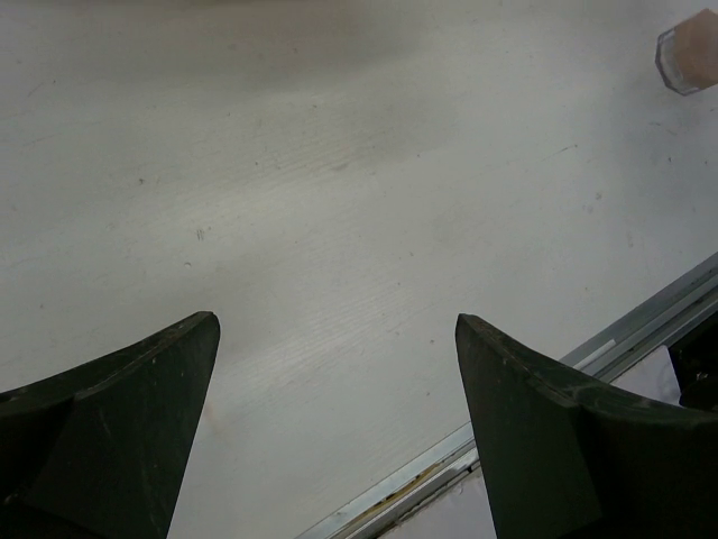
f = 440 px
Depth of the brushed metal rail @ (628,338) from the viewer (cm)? approximately 38.7 cm
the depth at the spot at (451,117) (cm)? approximately 33.2 cm
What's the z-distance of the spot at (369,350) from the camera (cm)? approximately 30.5 cm
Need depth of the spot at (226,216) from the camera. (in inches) approximately 10.8 in
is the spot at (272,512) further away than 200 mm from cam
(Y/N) Y
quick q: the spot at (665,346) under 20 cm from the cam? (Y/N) N
